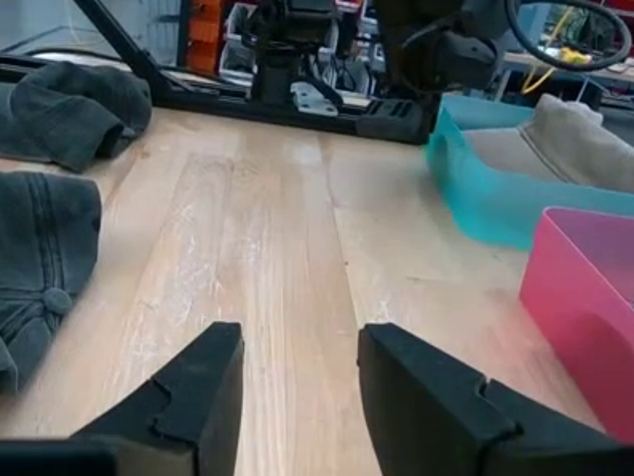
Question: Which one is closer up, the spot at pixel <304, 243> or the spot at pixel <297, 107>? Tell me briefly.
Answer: The nearer one is the spot at pixel <304, 243>.

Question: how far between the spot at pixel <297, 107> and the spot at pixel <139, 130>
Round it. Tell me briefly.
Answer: Close to 20 cm.

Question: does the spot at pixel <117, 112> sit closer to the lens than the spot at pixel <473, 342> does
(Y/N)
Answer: N

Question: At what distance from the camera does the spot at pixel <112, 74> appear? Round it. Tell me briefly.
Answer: Around 52 cm.

